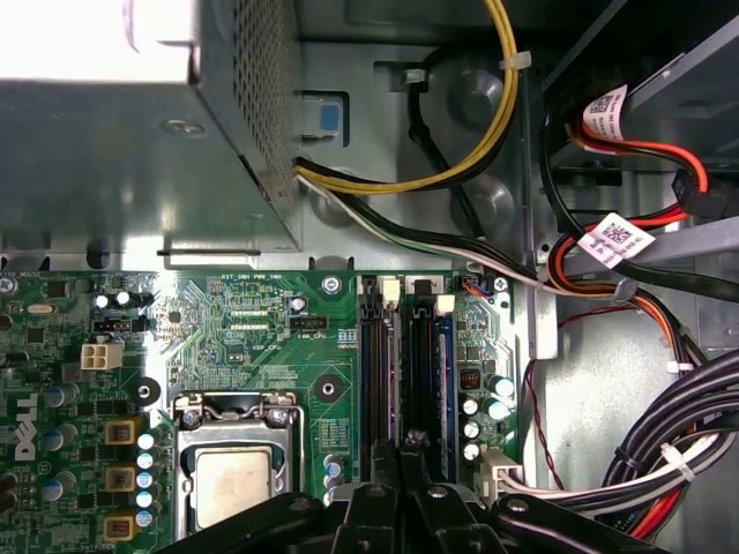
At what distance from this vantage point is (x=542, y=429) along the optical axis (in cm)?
20.8

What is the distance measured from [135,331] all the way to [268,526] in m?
0.125

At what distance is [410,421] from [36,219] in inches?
5.67

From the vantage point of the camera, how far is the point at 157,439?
0.181 meters

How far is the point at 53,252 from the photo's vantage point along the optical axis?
0.191 meters

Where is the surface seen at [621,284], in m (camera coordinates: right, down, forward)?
(0.093, 0.000, 0.167)

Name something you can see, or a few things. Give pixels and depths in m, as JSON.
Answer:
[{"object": "grey power-supply box", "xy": [117, 162], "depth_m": 0.081}, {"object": "processor socket", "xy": [232, 486], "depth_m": 0.180}, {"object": "green motherboard", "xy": [267, 335], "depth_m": 0.191}]

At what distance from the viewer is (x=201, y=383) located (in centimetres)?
18.8

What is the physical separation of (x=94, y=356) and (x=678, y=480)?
0.678 ft

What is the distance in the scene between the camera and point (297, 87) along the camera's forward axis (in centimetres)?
18.8

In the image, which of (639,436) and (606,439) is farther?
(606,439)

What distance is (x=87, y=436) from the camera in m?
0.183

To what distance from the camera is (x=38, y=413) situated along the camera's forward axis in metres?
0.183

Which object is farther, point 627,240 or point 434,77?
point 434,77

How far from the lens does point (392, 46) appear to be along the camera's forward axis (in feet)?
0.702

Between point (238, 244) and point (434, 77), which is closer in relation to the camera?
point (238, 244)

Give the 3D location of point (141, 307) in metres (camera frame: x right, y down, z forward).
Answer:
(-0.094, 0.010, 0.189)

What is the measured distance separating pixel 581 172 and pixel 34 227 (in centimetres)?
21.7
